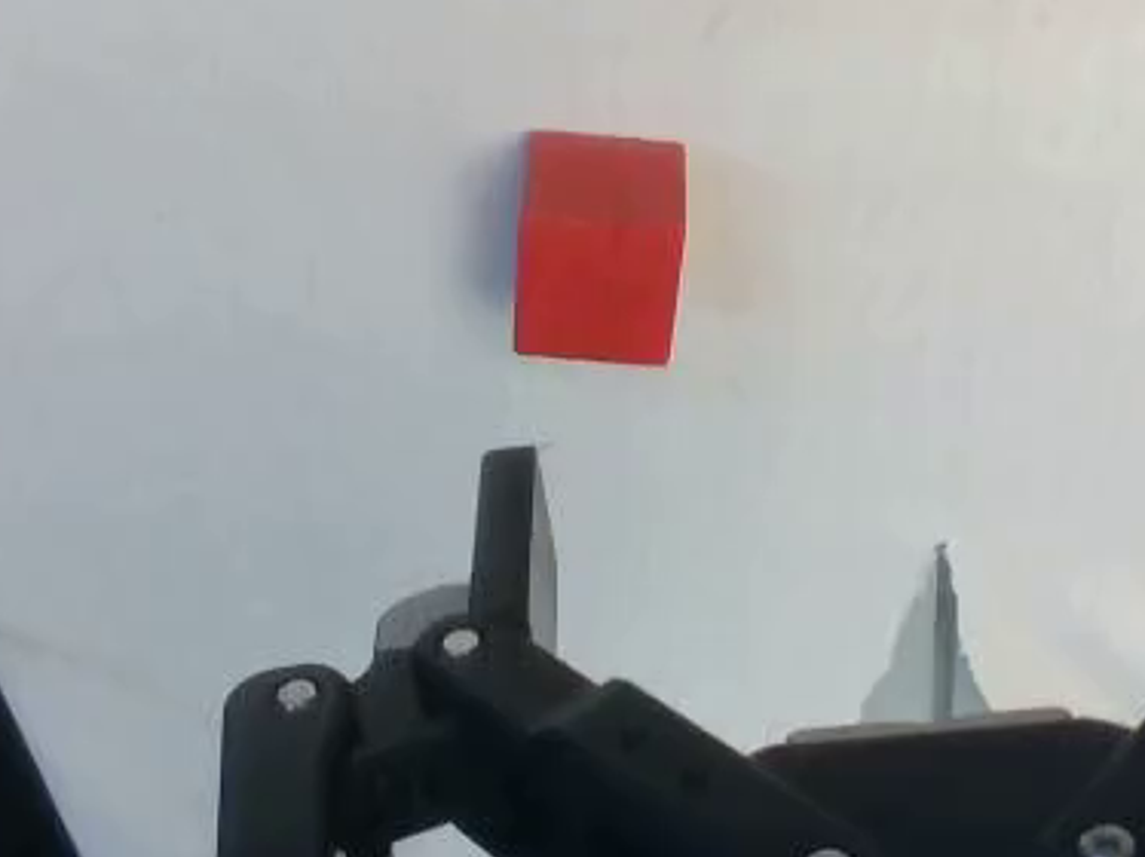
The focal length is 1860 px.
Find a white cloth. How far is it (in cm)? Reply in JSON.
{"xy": [1128, 182], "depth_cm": 58.4}
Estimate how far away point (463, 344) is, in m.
0.631
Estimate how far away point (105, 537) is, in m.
0.696
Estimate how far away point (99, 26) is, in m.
0.552
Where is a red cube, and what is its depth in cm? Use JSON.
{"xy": [595, 246], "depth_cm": 54.4}
